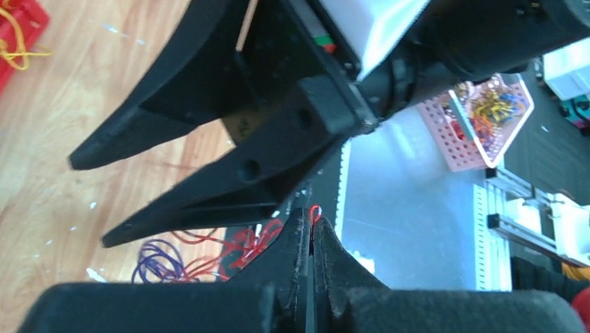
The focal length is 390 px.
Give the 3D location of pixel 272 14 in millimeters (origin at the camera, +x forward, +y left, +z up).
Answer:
(145, 8, 57)

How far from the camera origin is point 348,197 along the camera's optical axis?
0.560 metres

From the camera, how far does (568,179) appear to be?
10.331ft

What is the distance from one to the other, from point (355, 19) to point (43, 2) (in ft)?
1.283

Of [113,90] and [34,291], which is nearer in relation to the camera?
[34,291]

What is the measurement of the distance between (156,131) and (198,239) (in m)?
0.255

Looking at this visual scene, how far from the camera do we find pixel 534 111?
10.099ft

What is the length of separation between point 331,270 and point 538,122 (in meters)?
3.609

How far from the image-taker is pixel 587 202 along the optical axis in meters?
3.283

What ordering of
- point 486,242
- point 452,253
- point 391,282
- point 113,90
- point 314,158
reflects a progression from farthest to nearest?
point 486,242 > point 452,253 > point 391,282 > point 113,90 > point 314,158

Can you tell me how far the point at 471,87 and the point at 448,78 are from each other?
67.6 cm

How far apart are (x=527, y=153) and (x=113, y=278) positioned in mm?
3125

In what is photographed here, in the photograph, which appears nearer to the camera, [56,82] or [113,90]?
[56,82]

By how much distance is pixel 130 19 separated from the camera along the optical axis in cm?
43.8

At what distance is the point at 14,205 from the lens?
0.338m

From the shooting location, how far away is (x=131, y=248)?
1.255 feet

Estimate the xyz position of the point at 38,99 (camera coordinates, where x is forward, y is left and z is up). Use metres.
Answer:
(0.368, 0.238, 0.062)

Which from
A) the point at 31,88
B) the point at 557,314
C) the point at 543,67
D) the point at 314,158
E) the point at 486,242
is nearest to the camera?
the point at 557,314

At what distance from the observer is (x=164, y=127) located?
191 mm

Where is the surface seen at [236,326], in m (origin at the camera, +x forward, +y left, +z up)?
(0.032, 0.005, -0.013)

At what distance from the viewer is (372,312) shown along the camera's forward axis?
0.107 ft

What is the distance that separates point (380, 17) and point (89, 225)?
343 mm

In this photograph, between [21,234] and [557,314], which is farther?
[21,234]
